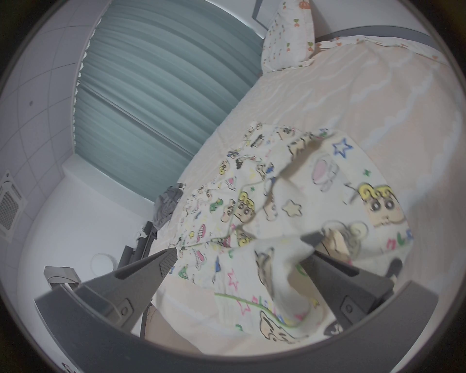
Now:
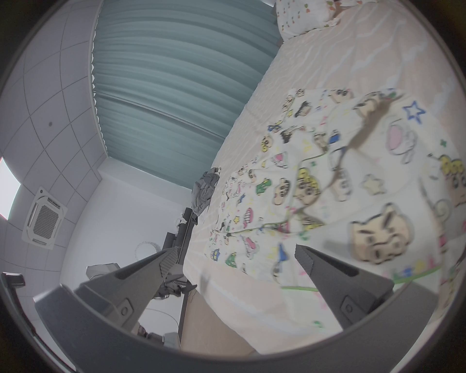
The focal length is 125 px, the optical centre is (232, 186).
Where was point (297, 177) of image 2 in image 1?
[238, 199]
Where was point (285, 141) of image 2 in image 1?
[237, 167]
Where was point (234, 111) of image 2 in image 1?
[207, 131]
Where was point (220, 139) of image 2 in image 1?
[189, 156]
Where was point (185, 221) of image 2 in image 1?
[145, 235]
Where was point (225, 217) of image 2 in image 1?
[183, 232]
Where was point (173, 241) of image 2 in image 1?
[131, 256]
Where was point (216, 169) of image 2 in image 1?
[181, 185]
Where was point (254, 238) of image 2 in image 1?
[203, 251]
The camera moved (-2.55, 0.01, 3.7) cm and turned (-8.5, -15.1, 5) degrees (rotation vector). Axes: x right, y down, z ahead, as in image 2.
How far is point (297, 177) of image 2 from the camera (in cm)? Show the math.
In image 1: (238, 199)
Lens distortion: too large to triangulate
Estimated depth ≈ 16.2 cm
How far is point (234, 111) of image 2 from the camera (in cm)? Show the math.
In image 1: (207, 131)
Lens distortion: too large to triangulate
Estimated depth ≈ 139.1 cm
